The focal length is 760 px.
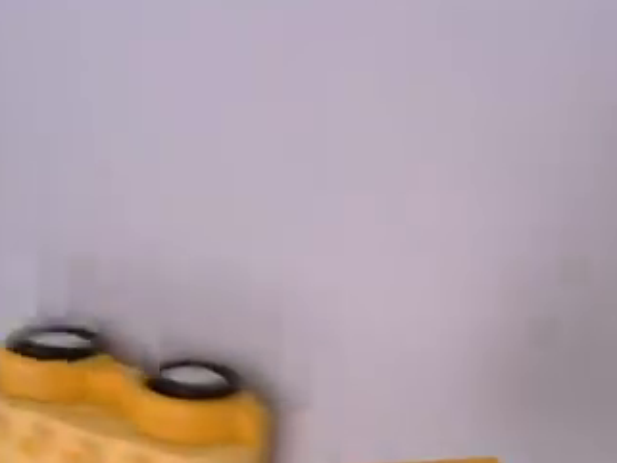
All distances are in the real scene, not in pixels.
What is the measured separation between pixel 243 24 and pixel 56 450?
13.0 centimetres

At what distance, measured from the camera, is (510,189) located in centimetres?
19.7

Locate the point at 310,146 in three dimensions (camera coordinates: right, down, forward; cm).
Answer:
(0.1, -2.3, 21.8)

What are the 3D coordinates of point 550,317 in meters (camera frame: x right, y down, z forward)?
(0.064, 0.023, 0.194)

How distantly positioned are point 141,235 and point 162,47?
0.185 ft

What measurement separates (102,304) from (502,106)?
139mm

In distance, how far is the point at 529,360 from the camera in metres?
0.197

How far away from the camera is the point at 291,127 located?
0.219 meters

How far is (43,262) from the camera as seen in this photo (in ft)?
0.842

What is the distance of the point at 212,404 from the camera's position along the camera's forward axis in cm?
20.9

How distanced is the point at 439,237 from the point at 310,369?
55mm

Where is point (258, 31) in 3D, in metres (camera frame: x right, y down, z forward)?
(-0.013, -0.055, 0.222)

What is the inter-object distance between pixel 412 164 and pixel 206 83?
66 millimetres

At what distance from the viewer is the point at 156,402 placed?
20.8cm

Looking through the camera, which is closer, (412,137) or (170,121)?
(412,137)

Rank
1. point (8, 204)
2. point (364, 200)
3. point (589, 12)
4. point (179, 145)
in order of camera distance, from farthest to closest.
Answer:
point (8, 204) → point (179, 145) → point (364, 200) → point (589, 12)

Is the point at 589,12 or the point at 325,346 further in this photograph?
the point at 325,346

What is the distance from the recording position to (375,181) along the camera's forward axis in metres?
0.211

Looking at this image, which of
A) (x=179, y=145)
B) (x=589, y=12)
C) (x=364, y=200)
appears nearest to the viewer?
(x=589, y=12)

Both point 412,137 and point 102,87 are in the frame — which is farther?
point 102,87

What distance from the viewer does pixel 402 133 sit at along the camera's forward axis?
0.207 m

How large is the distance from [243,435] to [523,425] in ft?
0.259

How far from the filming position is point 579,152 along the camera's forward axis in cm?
18.9
